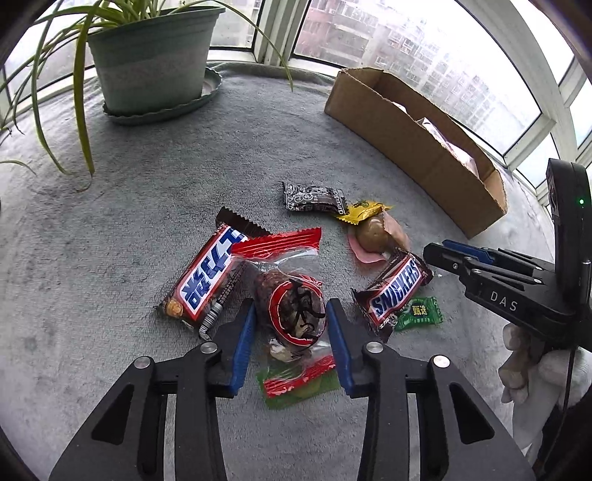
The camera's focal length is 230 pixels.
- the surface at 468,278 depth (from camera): 10.9cm
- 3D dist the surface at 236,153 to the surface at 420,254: 18.3cm
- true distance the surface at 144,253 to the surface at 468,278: 20.4cm
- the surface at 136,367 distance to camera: 5.9cm
